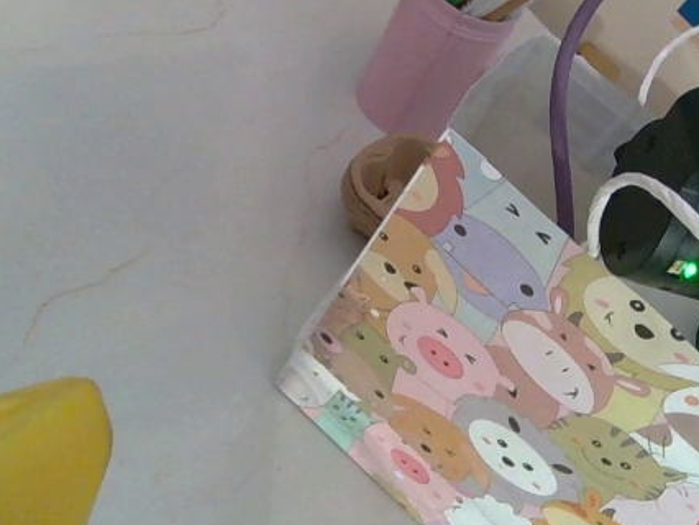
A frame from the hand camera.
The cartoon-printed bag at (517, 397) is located 22cm from the end effector's fingertips.
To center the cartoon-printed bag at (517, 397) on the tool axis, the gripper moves 4cm to the right and 15cm down.
